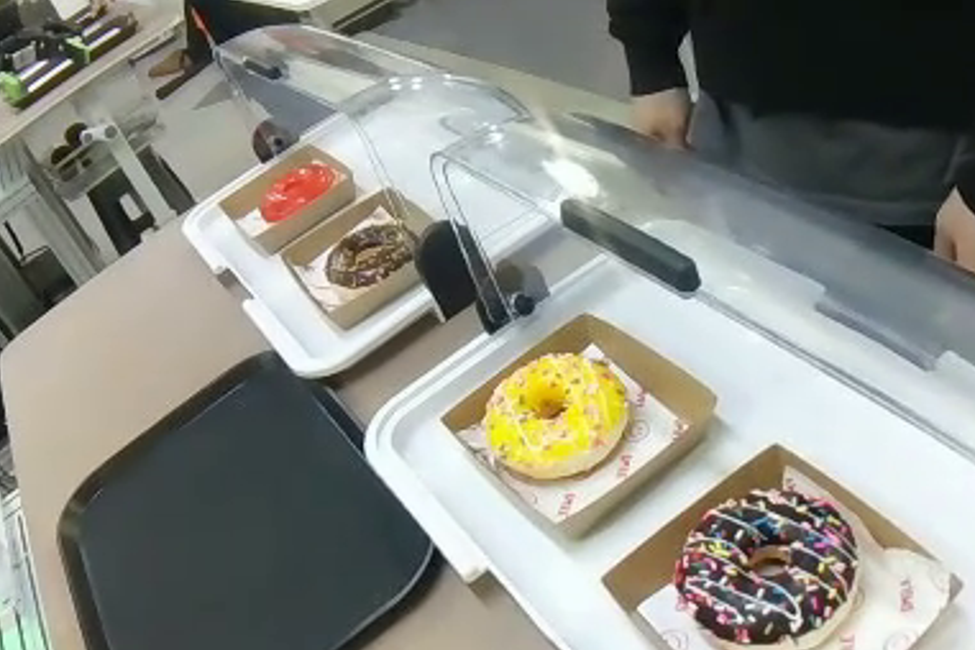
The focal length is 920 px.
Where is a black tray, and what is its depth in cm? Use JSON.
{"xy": [236, 543], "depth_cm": 65.7}
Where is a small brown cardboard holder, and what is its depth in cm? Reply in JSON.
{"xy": [679, 403], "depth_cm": 57.0}
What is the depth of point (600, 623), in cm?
49.8
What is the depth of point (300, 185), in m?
0.96
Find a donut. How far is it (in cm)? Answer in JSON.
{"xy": [554, 420], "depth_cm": 57.6}
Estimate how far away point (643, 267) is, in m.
0.40
